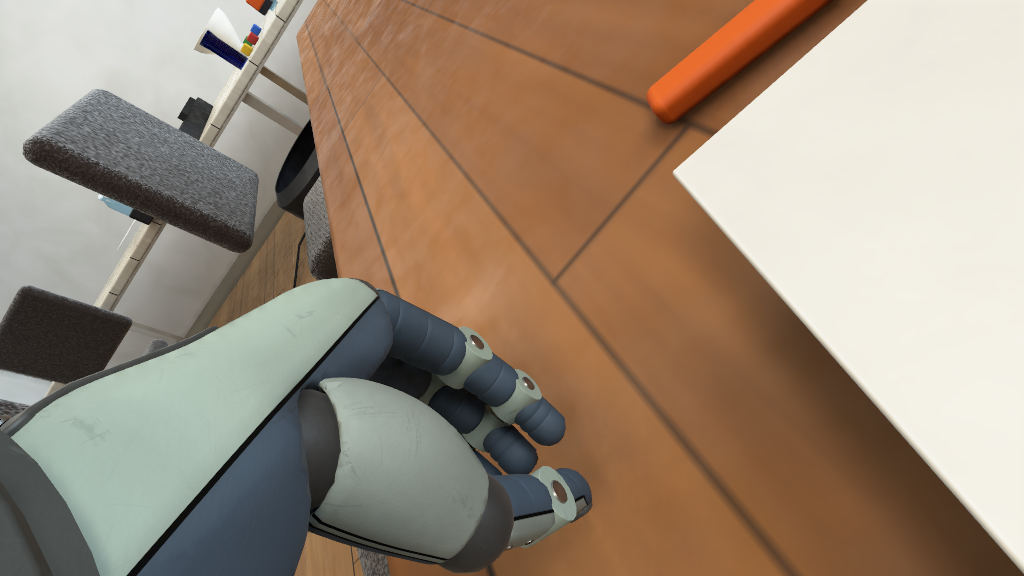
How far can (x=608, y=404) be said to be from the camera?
184 mm

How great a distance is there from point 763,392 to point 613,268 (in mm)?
80

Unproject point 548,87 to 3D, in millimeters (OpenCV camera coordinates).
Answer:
(23, -126, 313)

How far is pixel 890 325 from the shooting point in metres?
0.09

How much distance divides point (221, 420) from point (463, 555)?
0.05 meters

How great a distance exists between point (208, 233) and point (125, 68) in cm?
330.1

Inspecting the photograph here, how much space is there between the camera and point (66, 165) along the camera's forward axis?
3.091 ft

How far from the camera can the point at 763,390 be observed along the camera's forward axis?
147mm

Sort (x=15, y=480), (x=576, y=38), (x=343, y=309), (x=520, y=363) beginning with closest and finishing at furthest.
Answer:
(x=15, y=480)
(x=343, y=309)
(x=520, y=363)
(x=576, y=38)

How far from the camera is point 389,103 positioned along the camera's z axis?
54.7 centimetres

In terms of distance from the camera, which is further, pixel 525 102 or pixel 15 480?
pixel 525 102

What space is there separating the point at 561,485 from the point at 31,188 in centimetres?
489.9

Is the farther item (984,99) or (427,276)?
(427,276)

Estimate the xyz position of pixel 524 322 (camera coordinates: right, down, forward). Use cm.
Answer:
(0.6, 1.6, 23.6)

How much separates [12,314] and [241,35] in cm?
235.3

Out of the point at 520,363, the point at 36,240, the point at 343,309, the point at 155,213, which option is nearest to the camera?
the point at 343,309

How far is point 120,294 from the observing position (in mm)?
2657

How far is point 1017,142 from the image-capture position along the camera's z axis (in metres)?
0.09

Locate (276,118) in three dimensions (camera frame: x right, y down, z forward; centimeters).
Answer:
(-118.1, -85.0, 250.5)

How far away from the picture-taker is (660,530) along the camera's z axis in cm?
15.2

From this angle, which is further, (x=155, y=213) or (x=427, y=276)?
(x=155, y=213)

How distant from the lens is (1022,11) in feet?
0.31

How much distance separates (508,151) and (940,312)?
0.852ft
